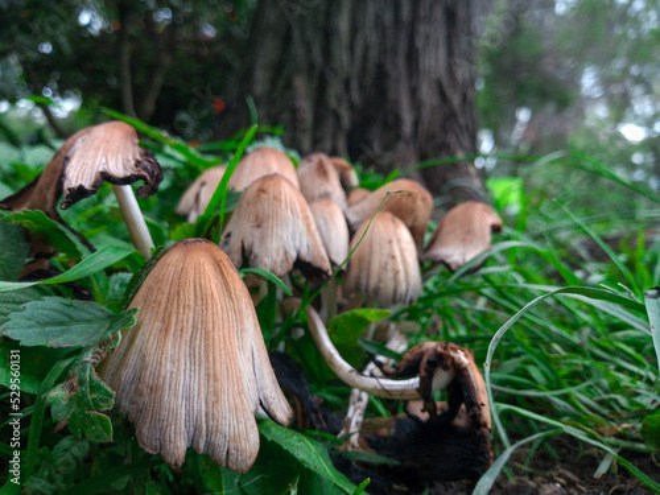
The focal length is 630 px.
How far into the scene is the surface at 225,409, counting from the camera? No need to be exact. approx. 12 centimetres
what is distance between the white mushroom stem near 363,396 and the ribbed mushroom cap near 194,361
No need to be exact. approx. 6 centimetres
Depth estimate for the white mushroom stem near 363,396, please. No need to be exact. approx. 17 centimetres
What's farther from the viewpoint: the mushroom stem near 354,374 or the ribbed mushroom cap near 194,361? the mushroom stem
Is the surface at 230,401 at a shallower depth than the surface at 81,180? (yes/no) yes
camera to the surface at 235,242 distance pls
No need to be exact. approx. 17 centimetres
